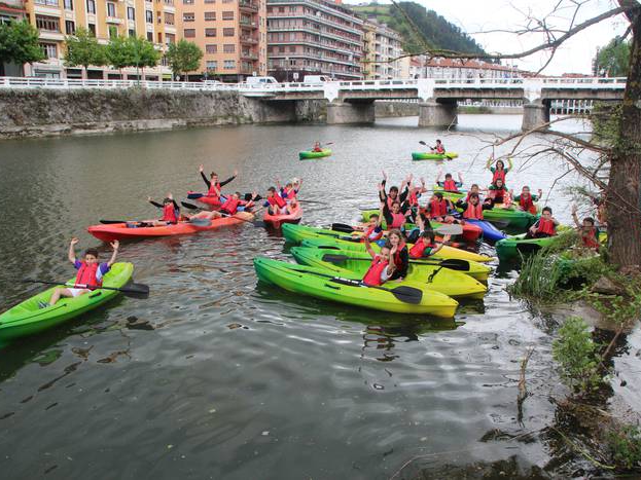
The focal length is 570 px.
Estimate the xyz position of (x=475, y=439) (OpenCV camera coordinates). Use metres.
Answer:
(1.80, 2.31, 6.53)

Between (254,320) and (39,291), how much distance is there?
4593 mm

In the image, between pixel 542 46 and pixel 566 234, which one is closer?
pixel 542 46

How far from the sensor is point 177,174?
26360mm

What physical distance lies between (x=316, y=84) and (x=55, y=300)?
57982mm

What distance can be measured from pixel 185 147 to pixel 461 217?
25214 millimetres

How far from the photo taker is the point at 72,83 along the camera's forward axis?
45.5 m

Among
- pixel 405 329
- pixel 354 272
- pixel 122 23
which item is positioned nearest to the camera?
pixel 405 329

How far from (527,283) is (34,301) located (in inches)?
352

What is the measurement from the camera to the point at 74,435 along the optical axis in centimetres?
676

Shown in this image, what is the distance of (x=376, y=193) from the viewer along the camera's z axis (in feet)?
73.7

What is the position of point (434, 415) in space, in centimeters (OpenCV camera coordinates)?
(143, 219, 705)

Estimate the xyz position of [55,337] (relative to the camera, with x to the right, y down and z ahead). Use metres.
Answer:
(-4.30, 1.59, 9.31)

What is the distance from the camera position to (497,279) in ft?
40.4

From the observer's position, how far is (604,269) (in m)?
9.90

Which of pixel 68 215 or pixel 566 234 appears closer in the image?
pixel 566 234

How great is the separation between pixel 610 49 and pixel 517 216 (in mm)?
8973

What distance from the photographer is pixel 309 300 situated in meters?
10.9

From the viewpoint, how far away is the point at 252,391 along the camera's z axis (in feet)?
25.2

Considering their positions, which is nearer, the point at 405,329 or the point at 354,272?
the point at 405,329

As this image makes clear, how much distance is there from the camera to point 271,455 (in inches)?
249

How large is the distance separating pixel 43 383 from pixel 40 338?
4.97ft

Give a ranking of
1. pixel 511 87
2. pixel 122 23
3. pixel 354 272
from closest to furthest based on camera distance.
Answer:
pixel 354 272
pixel 511 87
pixel 122 23
